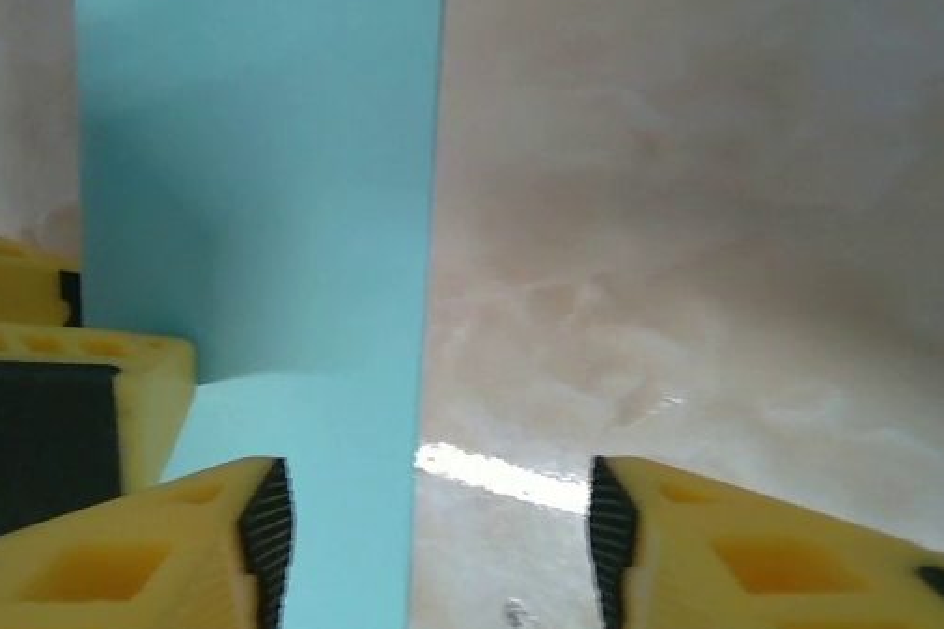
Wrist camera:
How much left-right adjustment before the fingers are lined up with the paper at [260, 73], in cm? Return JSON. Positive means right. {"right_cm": -4.0}
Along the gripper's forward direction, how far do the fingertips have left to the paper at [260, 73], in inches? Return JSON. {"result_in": 3.8}
